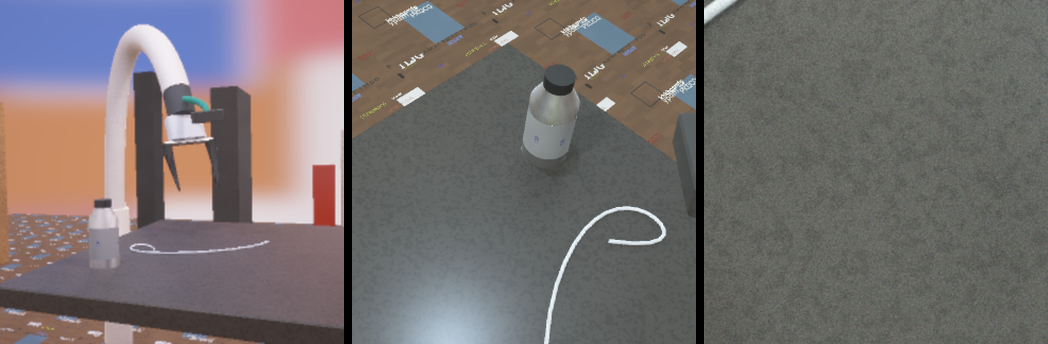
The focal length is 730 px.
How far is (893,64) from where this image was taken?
0.246m

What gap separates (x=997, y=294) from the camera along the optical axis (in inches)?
9.71

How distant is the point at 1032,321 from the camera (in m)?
0.245

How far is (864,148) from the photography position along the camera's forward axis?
0.823 feet

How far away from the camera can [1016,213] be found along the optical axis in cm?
24.2

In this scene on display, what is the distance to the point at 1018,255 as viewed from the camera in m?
0.244

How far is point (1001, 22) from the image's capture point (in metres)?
0.237
